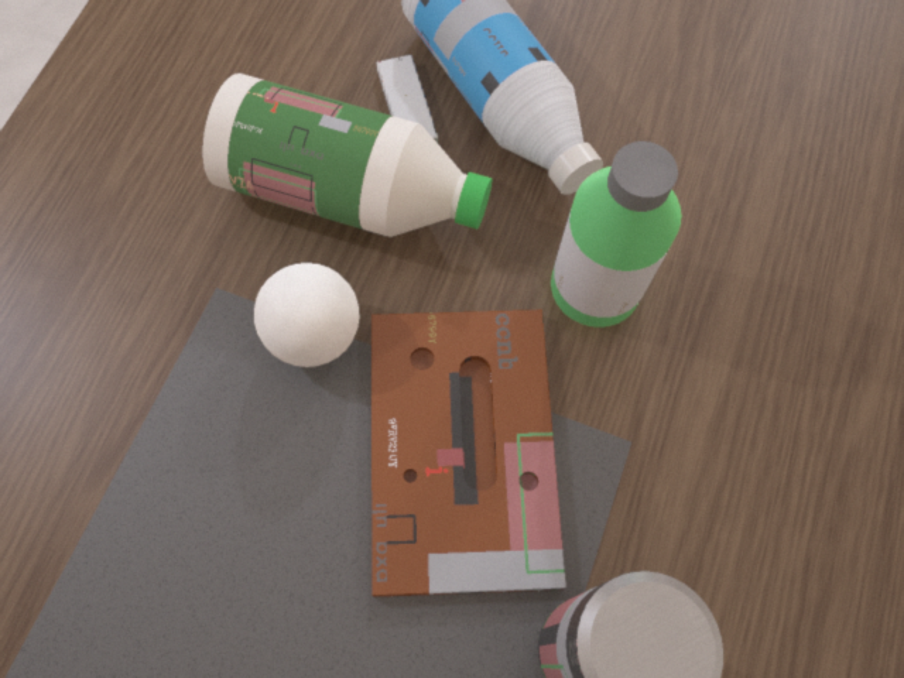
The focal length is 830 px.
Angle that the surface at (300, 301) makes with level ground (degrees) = 8
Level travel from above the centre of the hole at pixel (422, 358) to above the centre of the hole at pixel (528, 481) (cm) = 9.0
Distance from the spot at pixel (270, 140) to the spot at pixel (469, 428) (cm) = 19.3
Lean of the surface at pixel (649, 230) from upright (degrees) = 30
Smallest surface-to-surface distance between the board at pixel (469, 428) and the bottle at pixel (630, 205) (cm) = 1.2
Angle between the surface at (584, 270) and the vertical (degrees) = 0
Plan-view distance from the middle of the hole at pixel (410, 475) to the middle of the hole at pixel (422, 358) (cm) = 6.7
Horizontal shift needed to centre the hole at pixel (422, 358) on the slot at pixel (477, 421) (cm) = 4.8
